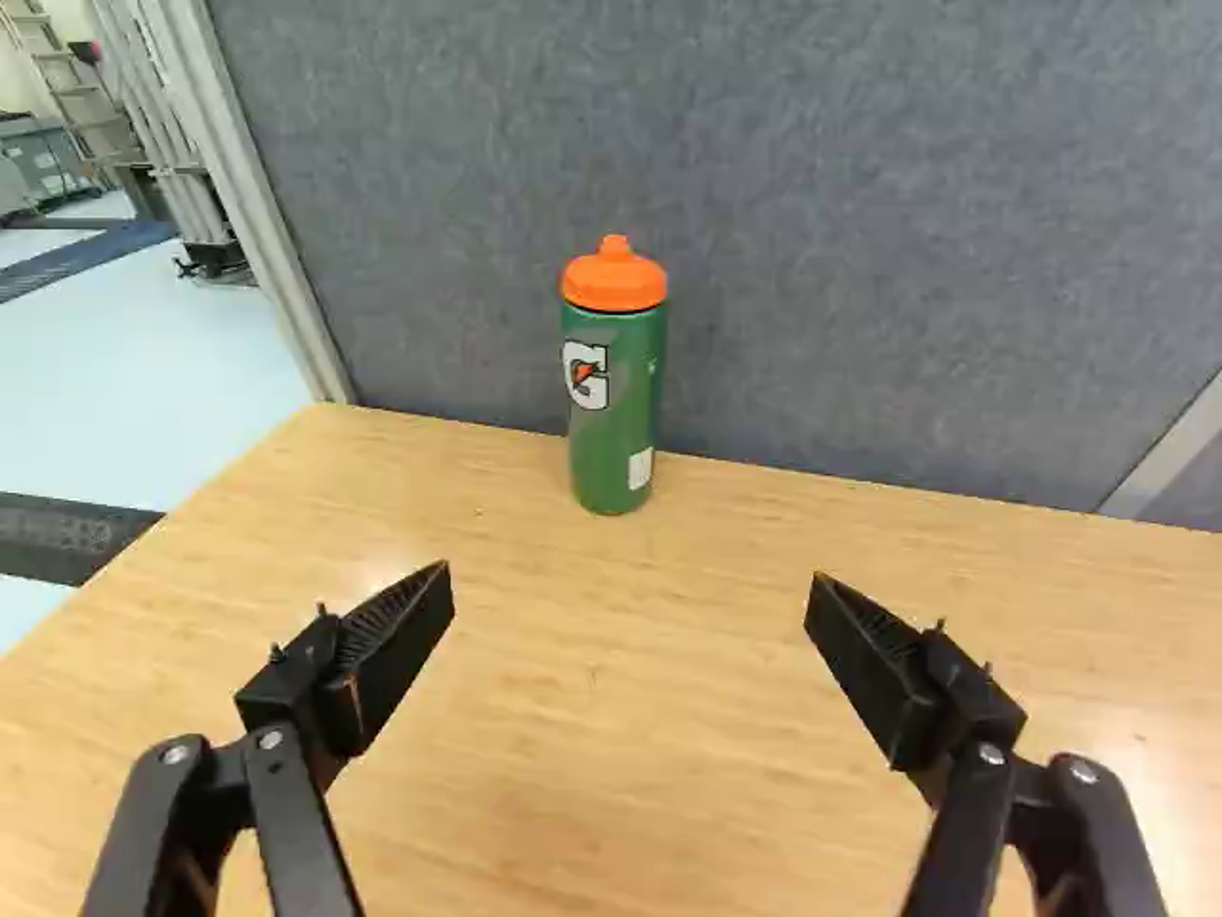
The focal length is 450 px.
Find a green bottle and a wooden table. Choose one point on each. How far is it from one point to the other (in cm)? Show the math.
Green bottle: pixel (613, 405), depth ≈ 32.8 cm
Wooden table: pixel (573, 707), depth ≈ 28.4 cm
Gap in the image plane ≈ 19.7 cm
Depth gap = 32.8 - 28.4 = 4.4 cm
Distance = √(gap in the image plane² + depth gap²) = √(19.7² + 4.4²) = 20.2 cm
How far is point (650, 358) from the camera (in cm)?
31.4
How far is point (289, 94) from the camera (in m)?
0.349
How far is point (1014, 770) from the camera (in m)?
0.100
